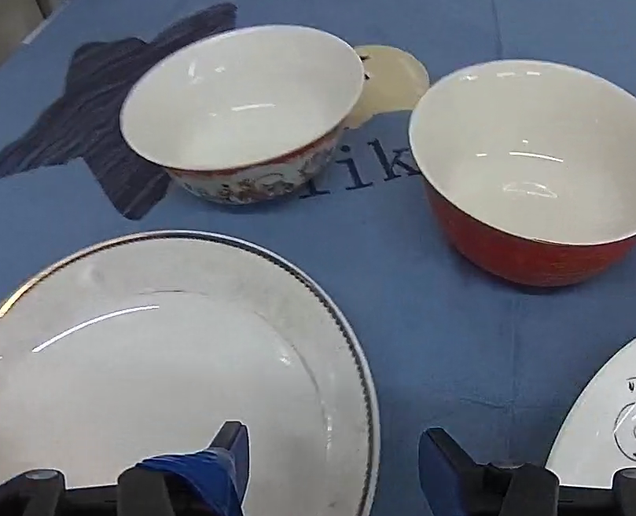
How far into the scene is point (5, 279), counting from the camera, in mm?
about 280 mm
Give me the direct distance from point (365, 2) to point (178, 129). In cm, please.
about 20.7 cm
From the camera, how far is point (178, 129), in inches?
about 11.3 in
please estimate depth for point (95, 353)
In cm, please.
about 23.0 cm
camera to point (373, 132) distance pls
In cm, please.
about 31.0 cm
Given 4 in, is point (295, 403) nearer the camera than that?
no
